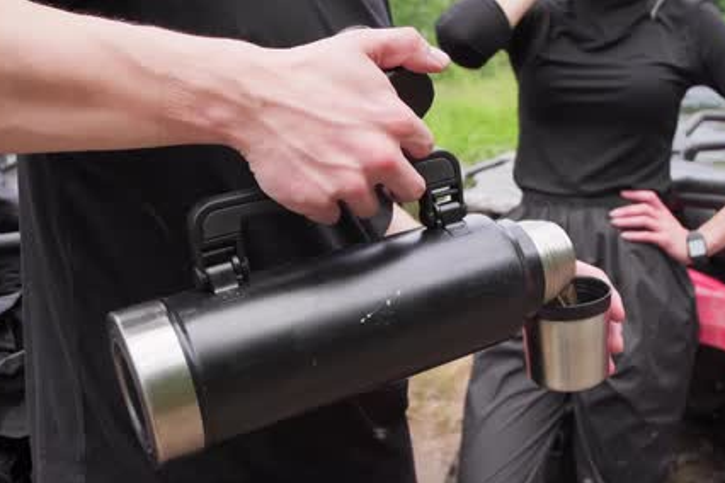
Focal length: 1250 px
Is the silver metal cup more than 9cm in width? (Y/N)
N
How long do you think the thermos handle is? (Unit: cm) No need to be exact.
16
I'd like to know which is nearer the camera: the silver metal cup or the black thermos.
black thermos
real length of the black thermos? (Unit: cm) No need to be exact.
27
